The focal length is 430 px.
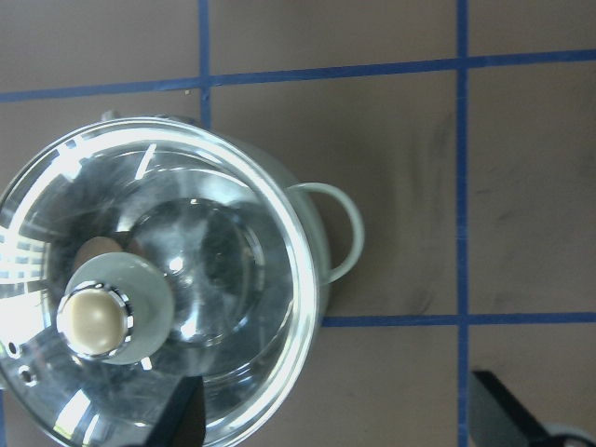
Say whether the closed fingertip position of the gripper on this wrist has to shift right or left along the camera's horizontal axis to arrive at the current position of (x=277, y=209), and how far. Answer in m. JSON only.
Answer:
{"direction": "left", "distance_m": 0.028}

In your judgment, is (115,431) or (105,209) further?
(105,209)

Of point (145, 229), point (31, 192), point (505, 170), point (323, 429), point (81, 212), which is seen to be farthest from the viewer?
point (323, 429)

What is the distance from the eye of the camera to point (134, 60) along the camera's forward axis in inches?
16.36

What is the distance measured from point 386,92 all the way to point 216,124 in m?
0.162

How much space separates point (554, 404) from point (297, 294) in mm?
284

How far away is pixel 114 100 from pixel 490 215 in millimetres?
374

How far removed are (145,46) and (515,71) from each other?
13.53 inches

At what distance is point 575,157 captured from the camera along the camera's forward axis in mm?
381

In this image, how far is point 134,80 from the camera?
41.7 cm

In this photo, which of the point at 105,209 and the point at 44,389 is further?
the point at 105,209

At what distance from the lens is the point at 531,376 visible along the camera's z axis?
39.6 cm

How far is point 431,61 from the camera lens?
0.389 meters

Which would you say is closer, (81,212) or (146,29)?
(81,212)

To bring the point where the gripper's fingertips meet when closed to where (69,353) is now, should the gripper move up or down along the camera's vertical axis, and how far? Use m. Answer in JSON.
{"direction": "down", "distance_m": 0.037}

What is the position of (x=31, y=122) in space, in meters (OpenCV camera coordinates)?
(-0.274, -0.099, 0.431)

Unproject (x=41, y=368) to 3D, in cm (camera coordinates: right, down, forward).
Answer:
(-18.4, 10.4, 30.0)

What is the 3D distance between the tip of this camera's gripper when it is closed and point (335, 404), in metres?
0.283

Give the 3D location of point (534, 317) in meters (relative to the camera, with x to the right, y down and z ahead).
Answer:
(0.211, 0.088, 0.393)

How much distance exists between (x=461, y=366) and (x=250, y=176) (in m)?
0.274

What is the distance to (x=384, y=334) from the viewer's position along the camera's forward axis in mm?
407

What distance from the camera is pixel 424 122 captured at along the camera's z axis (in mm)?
392

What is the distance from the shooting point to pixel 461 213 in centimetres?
39.4

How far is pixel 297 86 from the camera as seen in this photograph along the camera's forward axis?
1.318 feet

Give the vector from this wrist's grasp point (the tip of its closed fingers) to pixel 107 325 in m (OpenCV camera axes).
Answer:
(-0.119, -0.002, 0.078)

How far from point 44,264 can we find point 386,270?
281mm

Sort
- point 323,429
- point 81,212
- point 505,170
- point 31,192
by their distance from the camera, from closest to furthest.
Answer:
point 31,192, point 81,212, point 505,170, point 323,429
